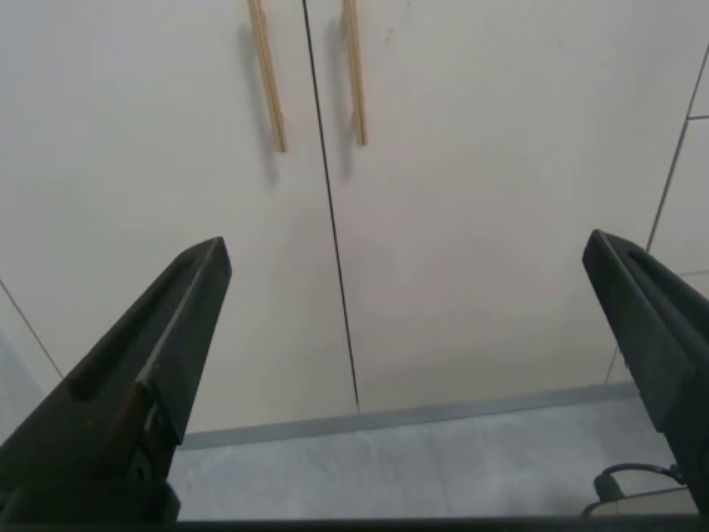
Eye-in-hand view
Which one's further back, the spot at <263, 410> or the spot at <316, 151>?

The spot at <263, 410> is further away.

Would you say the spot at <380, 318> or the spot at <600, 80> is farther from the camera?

That would be the spot at <380, 318>.

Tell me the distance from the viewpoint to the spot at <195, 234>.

That's 58.6 cm.

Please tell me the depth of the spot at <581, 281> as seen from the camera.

I'd estimate 66.1 cm.

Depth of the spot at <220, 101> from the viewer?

Roughly 50.2 cm from the viewpoint.

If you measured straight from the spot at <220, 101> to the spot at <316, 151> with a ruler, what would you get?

approx 11.1 cm

